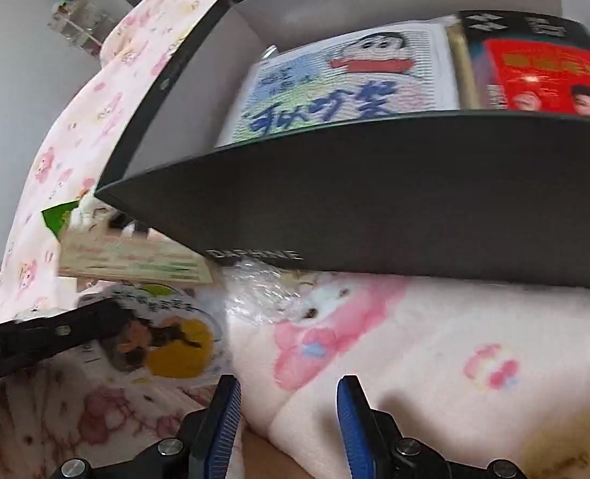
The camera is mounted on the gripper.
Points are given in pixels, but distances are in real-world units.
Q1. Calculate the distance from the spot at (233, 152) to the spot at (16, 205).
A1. Roughly 2276 millimeters.

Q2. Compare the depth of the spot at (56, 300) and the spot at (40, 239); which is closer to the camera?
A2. The spot at (56, 300).

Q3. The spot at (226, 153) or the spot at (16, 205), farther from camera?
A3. The spot at (16, 205).

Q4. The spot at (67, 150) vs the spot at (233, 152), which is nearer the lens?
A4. The spot at (233, 152).

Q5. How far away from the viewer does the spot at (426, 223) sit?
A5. Roughly 115 millimeters.

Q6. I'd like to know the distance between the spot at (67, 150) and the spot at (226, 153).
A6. Roughly 699 millimeters.

